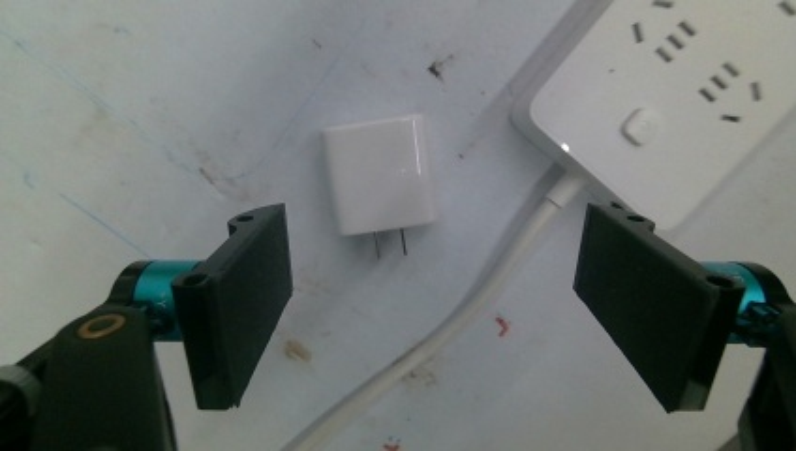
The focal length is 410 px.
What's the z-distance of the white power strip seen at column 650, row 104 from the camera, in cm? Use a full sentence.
From the viewpoint of this photo, the white power strip seen at column 650, row 104 is 16.7 centimeters away.
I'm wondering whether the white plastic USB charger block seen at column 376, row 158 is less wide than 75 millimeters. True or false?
true
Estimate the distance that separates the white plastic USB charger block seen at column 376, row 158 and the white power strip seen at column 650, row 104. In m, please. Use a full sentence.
The distance of the white plastic USB charger block seen at column 376, row 158 from the white power strip seen at column 650, row 104 is about 0.116 meters.
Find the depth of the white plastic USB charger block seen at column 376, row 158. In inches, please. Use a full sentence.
The white plastic USB charger block seen at column 376, row 158 has a depth from the camera of 7.1 inches.
